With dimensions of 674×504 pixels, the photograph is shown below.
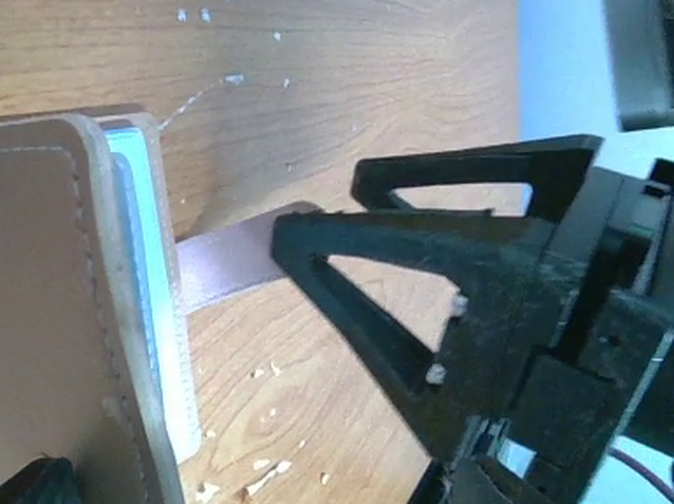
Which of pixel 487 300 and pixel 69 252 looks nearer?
pixel 69 252

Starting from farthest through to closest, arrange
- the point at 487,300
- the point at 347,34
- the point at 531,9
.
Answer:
the point at 531,9
the point at 347,34
the point at 487,300

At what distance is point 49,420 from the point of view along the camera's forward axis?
0.344 ft

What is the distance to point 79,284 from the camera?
0.09m

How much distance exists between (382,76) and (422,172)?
130mm

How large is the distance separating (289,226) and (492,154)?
0.07 metres

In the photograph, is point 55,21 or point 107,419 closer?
point 107,419

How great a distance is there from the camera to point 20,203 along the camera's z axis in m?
0.10

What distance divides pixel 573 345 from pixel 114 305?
105 millimetres

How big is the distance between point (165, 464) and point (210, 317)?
13.0 cm

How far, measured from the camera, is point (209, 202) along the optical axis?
8.73 inches

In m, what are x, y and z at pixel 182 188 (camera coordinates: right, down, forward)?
(-0.048, -0.020, 0.209)

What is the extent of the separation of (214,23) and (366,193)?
79 mm

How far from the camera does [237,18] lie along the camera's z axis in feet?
0.76

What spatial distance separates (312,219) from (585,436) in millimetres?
86

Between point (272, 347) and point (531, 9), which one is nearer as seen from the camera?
point (272, 347)

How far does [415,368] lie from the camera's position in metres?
0.19

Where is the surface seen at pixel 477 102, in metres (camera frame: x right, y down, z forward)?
(0.100, -0.109, 0.513)

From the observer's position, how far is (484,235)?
16.2 cm

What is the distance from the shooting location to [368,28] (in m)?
0.33

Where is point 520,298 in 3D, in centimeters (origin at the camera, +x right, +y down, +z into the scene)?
(3.9, 1.0, 15.5)

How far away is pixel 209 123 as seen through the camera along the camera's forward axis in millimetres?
220

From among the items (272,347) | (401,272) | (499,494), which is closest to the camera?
(499,494)
